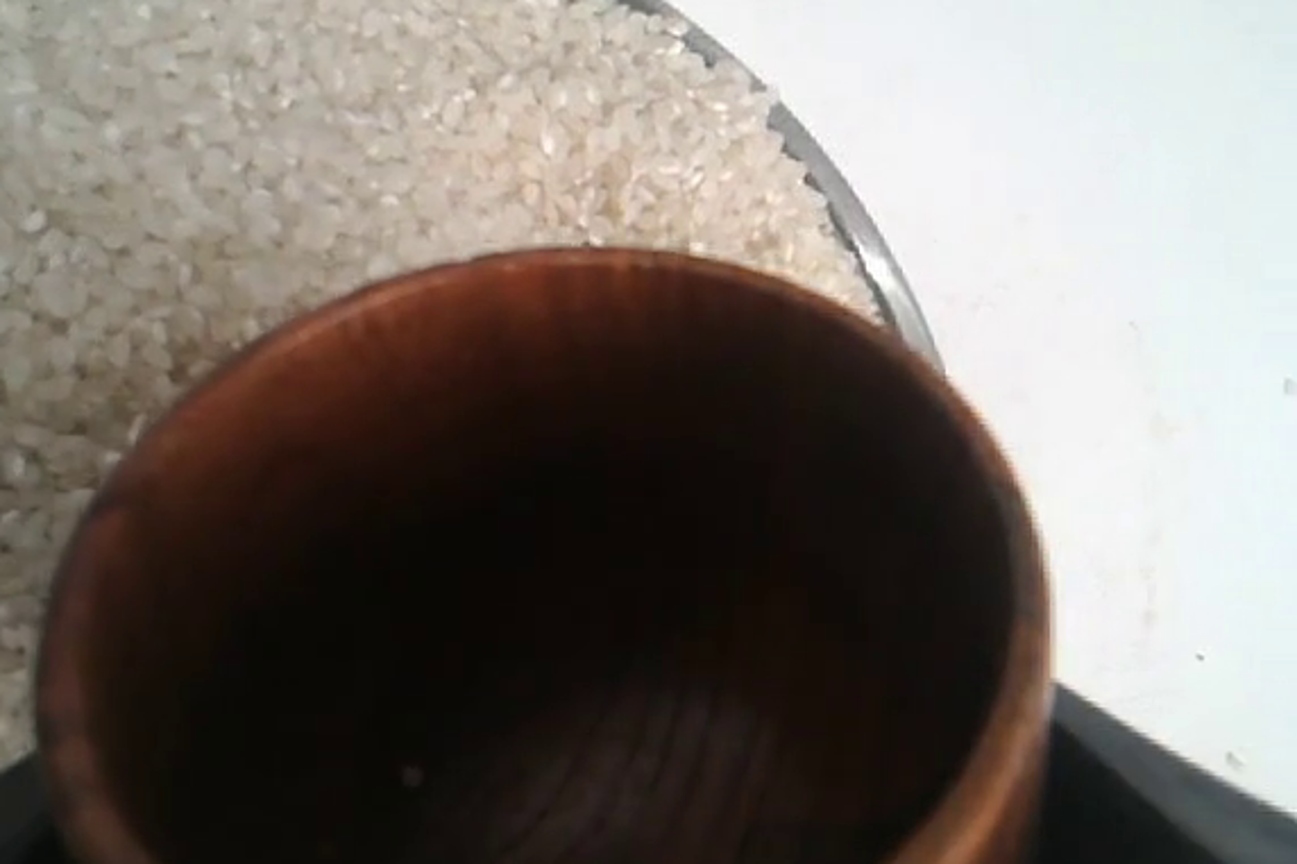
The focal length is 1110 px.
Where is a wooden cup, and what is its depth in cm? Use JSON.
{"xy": [552, 672], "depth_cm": 13.2}
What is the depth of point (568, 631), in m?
0.132
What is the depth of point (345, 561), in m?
0.115
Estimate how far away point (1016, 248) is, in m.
0.266
